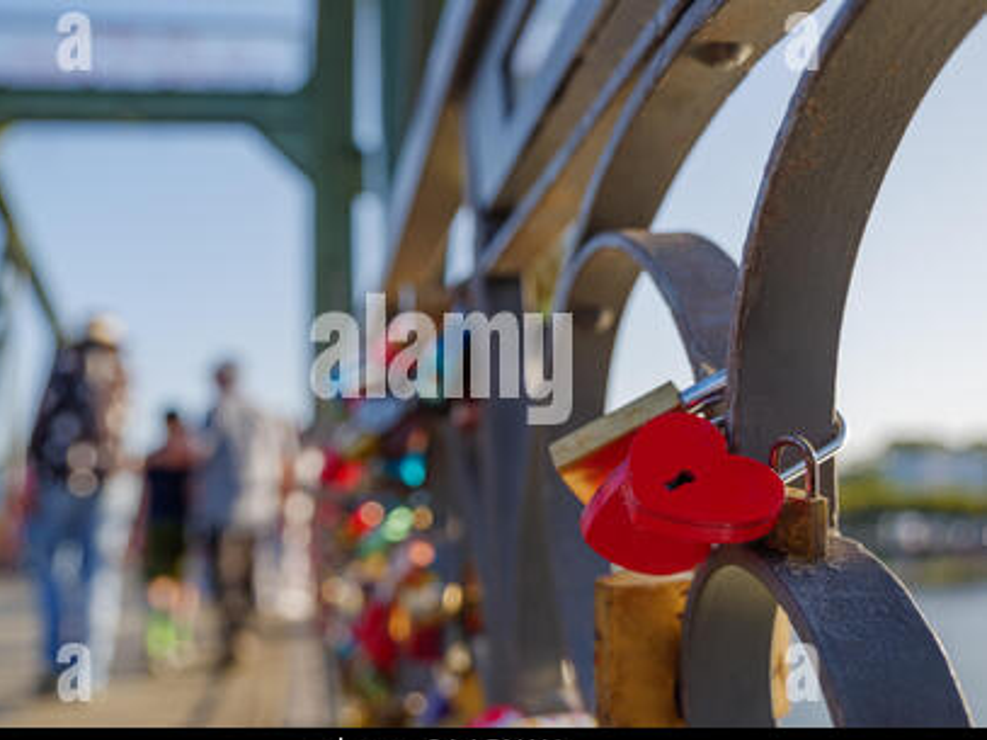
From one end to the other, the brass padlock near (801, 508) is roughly 3.7 centimetres.
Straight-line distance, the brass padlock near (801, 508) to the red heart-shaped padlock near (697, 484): 3.1 centimetres.
